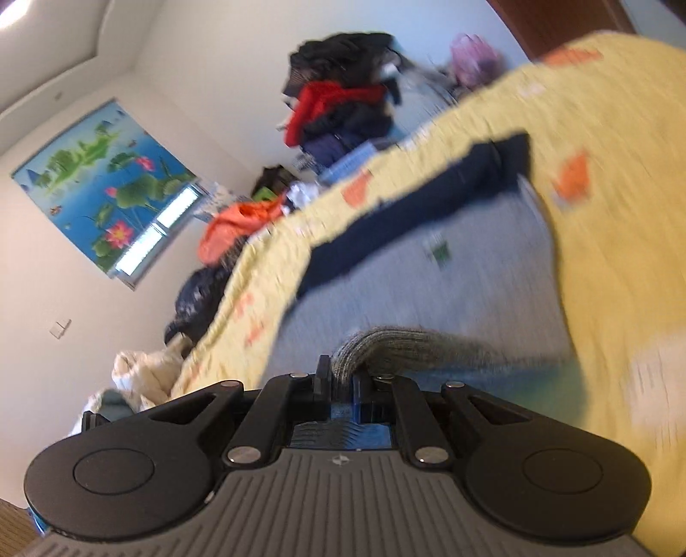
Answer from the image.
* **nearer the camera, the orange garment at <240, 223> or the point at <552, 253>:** The point at <552, 253>
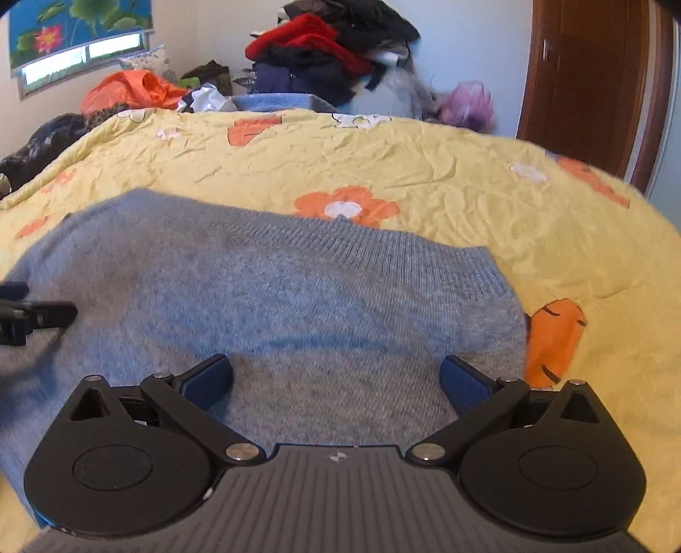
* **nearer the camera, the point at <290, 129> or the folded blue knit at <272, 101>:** The point at <290, 129>
